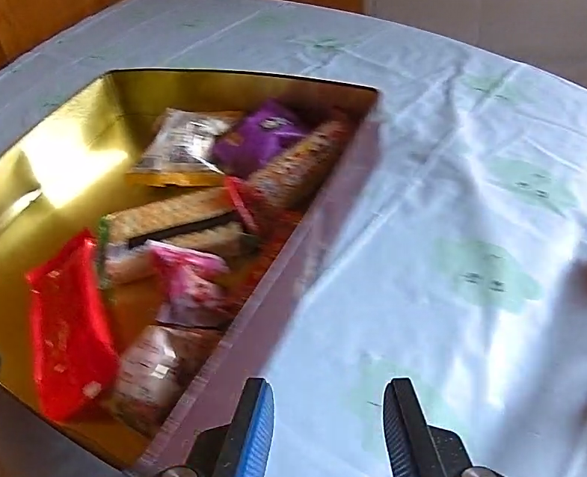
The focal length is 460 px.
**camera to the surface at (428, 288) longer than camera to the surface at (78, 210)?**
nope

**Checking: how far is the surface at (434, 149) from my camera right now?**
32.2 cm

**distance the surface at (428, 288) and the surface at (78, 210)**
26.3 cm

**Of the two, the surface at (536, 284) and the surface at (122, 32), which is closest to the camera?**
the surface at (536, 284)

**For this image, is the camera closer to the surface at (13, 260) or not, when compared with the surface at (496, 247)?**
nope

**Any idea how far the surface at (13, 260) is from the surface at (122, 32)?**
45.0 cm

